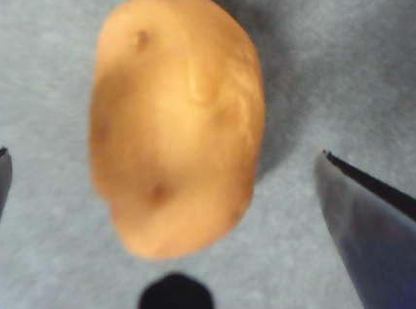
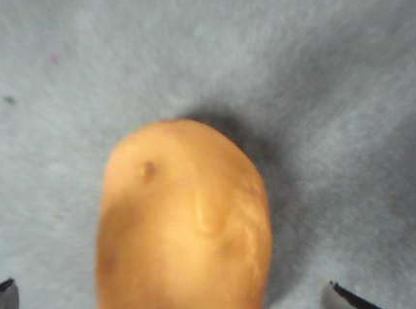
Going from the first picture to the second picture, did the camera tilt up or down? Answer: up
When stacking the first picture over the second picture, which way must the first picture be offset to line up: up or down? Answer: down
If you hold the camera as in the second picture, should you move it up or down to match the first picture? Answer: down
